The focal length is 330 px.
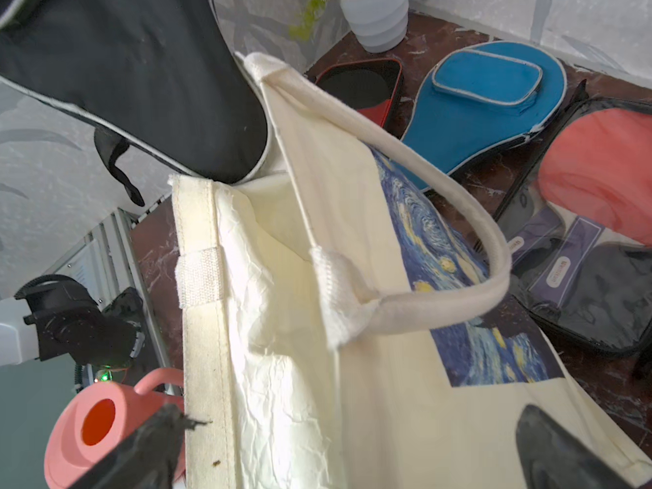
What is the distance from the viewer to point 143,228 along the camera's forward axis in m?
0.672

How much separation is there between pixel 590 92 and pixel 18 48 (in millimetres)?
607

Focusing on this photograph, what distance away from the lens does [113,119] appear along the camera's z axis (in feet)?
0.871

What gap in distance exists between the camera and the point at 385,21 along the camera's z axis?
0.556m

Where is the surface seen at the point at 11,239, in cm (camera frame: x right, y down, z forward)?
(-59.7, -1.1, 66.8)

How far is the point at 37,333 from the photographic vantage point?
1.317ft

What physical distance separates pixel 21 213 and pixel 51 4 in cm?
56.4

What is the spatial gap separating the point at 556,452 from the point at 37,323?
0.504 m

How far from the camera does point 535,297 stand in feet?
1.040

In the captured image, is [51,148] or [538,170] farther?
[51,148]

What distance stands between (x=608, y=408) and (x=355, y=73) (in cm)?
54.8

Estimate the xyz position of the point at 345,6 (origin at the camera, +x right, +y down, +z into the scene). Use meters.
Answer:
(0.034, -0.382, 0.553)

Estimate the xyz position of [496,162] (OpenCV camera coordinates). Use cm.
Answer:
(23.2, -10.4, 43.1)

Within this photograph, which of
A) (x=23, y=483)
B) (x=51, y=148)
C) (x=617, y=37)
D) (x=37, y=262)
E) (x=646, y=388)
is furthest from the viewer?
(x=37, y=262)

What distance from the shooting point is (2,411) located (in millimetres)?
605

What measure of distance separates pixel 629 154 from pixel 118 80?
1.641ft

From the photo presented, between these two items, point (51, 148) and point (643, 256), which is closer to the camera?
point (643, 256)

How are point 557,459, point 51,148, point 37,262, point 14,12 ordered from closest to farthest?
point 557,459 → point 14,12 → point 51,148 → point 37,262

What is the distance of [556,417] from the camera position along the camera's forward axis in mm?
194

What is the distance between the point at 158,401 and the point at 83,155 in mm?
493

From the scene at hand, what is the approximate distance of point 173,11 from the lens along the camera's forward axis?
0.775 ft

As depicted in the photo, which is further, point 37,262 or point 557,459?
point 37,262

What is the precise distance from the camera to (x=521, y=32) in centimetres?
51.7
